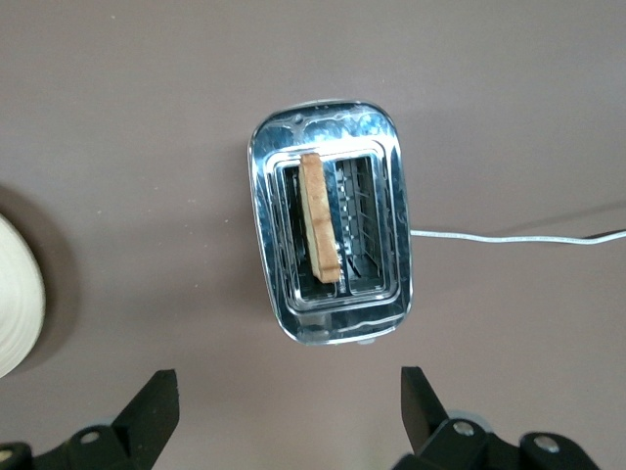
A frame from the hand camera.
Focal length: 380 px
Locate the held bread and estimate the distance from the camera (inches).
This photo doesn't show any held bread.

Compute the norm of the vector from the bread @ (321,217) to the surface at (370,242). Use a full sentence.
The distance from the bread @ (321,217) to the surface at (370,242) is 5.5 inches.

